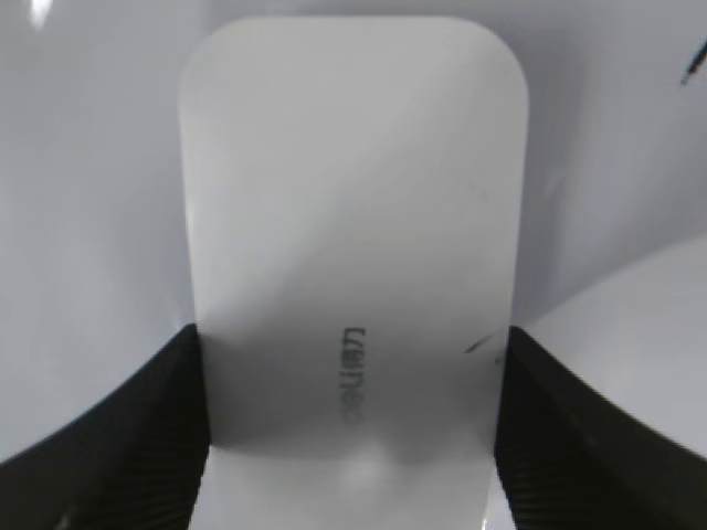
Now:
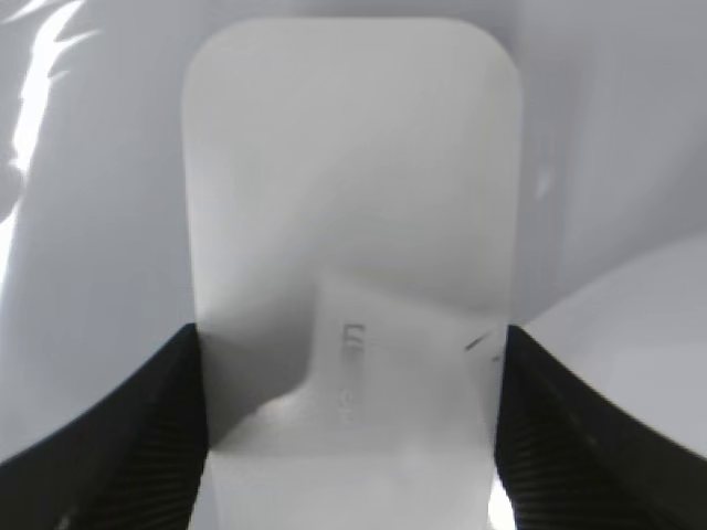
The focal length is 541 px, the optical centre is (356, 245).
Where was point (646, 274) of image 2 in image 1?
out of view
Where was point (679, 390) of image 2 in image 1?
out of view
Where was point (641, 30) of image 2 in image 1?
out of view
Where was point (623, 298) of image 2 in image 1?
out of view
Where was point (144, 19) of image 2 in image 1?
out of view
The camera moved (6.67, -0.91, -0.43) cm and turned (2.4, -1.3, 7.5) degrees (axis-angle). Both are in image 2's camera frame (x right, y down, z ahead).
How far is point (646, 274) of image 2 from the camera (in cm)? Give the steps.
Same point in image 1: out of view, so can't triangulate
Estimated depth: about 12.5 cm
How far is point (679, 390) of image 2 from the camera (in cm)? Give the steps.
Same point in image 1: out of view, so can't triangulate
Estimated depth: about 13.5 cm
